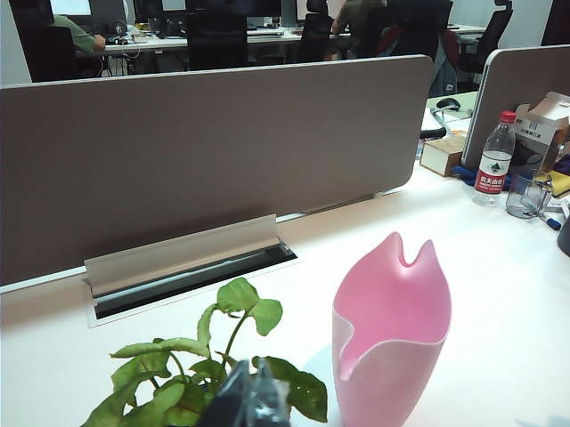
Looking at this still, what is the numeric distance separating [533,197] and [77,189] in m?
0.980

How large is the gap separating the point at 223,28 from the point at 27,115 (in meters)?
3.002

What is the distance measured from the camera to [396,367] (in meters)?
0.380

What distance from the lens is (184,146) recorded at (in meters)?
0.733

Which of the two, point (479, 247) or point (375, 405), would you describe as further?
point (479, 247)

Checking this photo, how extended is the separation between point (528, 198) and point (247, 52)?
2912mm

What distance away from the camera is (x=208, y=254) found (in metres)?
0.829

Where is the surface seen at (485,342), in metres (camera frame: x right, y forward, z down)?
(0.305, 0.641, 0.203)

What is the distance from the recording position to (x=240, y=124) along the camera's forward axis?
0.765m

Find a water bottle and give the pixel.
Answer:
(492,160)

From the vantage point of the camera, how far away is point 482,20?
407.4 centimetres

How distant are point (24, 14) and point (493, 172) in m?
2.741

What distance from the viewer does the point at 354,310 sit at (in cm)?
47.8

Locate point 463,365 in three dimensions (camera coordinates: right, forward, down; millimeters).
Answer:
(253, 601, 223)

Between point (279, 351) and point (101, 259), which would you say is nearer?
point (279, 351)

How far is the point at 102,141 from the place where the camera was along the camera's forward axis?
66.4 cm

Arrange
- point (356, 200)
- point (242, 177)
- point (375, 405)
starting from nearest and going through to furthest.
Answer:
point (375, 405), point (242, 177), point (356, 200)

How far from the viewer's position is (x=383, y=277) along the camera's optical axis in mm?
497

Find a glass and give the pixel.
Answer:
(527, 193)
